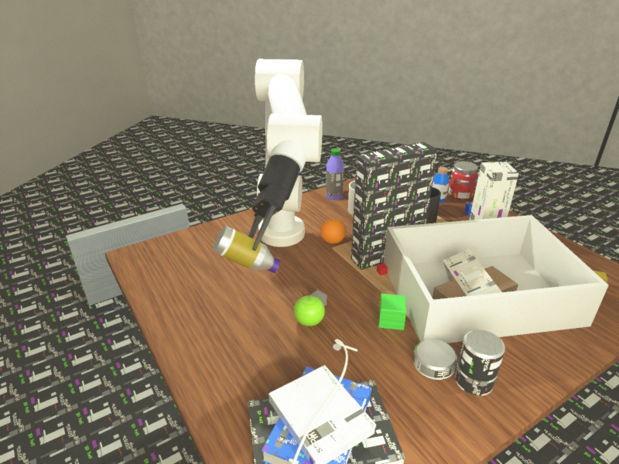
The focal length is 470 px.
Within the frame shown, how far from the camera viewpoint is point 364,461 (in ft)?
2.521

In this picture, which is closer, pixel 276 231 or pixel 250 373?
pixel 250 373

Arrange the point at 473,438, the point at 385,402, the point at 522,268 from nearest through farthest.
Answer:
1. the point at 473,438
2. the point at 385,402
3. the point at 522,268

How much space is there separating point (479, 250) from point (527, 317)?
0.292 metres

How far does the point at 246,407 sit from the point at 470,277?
58.5 cm

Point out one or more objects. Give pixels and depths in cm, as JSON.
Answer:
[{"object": "bottle", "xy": [244, 250], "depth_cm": 91.3}, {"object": "box", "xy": [330, 423], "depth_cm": 76.5}]

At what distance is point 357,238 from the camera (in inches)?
47.75

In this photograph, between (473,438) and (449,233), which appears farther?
(449,233)

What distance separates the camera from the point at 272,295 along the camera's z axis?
3.789 ft

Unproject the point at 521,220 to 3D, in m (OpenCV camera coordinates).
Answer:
(0.565, -0.030, 1.237)

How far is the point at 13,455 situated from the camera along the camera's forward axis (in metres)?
1.640

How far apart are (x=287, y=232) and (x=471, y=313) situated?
0.565 m

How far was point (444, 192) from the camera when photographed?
1.534 m

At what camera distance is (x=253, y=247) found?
91.6 cm

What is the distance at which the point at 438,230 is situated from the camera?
3.974 ft

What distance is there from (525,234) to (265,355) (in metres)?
0.775

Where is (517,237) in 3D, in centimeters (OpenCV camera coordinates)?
(56.5, 1.6, 126.6)

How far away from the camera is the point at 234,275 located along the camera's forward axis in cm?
122.1
